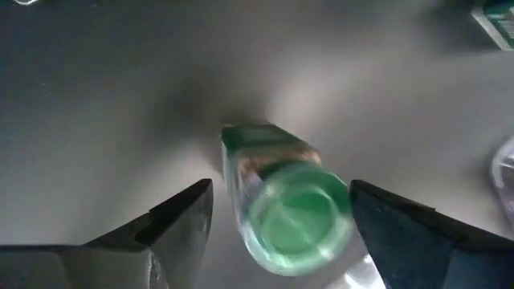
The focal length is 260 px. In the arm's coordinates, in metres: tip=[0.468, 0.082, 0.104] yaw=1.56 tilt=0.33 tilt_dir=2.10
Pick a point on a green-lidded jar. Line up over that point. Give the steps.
Green-lidded jar: at (286, 210)
Spot straight below the gripper: (285, 190)
Error right in the picture ≈ -0.004 m
Error up in the picture ≈ -0.003 m
Picture right, in the arm's axes = (cos(yaw), sin(yaw)) = (cos(1.56), sin(1.56)) = (0.011, 1.000)
Picture up, in the arm's axes = (-sin(yaw), cos(yaw)) = (-1.000, 0.011)
Move = error right × picture right + error up × picture up = -0.004 × (0.011, 1.000) + (-0.003) × (-1.000, 0.011) = (0.003, -0.004) m
Target = tip + move = (0.468, 0.082) + (0.003, -0.004) = (0.471, 0.078) m
Length of the move = √(0.003² + (-0.004)²) = 0.005 m
Already lined up (within 0.02 m)? 0.005 < 0.02, so yes
